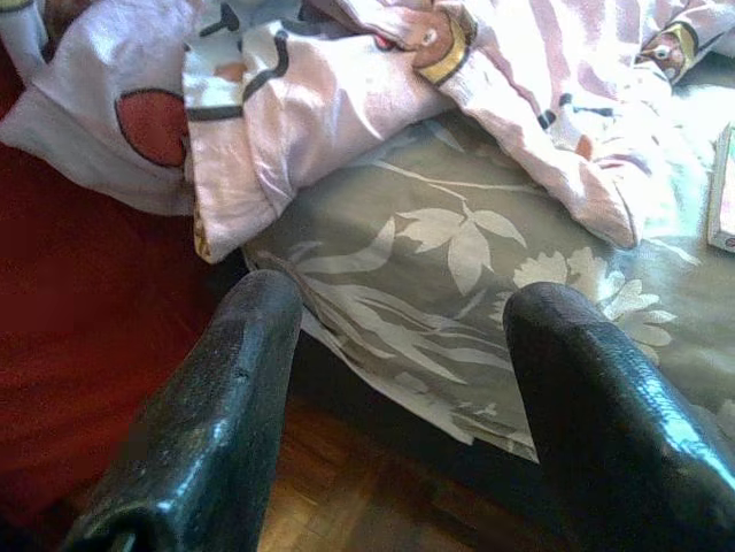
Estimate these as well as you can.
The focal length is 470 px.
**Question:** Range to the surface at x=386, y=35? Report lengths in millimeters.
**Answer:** In camera coordinates, the surface at x=386, y=35 has a depth of 373 millimeters.

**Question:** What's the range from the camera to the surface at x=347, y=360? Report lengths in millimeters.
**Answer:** The distance between the lens and the surface at x=347, y=360 is 461 millimeters.

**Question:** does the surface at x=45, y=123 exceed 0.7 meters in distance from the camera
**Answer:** No.

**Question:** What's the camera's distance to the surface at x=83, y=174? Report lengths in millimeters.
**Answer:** Measured from the camera, the surface at x=83, y=174 is 373 millimeters away.

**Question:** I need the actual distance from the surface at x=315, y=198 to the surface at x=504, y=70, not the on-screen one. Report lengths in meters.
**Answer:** Going straight from the surface at x=315, y=198 to the surface at x=504, y=70 covers 0.168 meters.

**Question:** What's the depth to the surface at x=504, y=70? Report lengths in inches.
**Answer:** The surface at x=504, y=70 appears at a camera distance of 13.3 inches.

